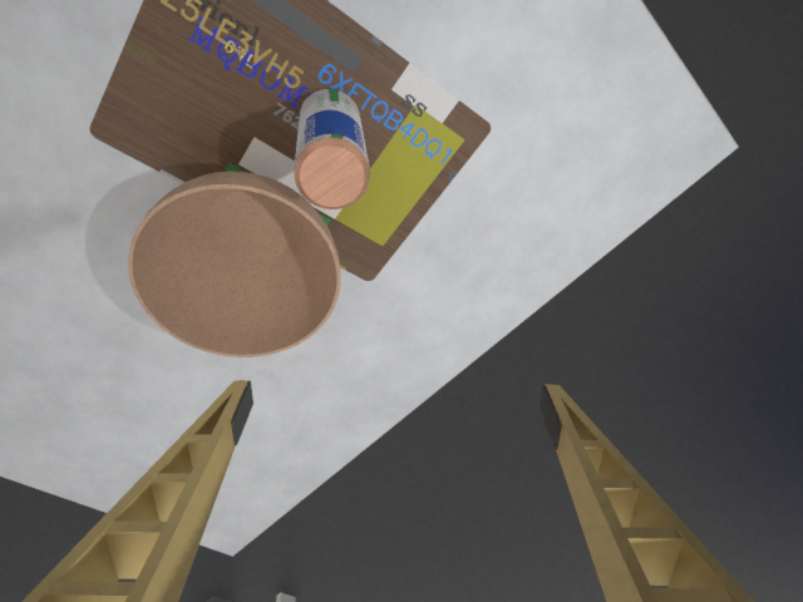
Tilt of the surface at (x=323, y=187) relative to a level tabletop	0 deg
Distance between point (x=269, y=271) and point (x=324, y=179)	20.4 cm
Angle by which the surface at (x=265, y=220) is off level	0 deg
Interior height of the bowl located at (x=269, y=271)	9.0 cm
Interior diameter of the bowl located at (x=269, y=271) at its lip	16.7 cm
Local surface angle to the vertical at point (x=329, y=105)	0 deg
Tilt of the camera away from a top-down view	36 deg
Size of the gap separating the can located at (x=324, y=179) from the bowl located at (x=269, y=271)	2.3 cm
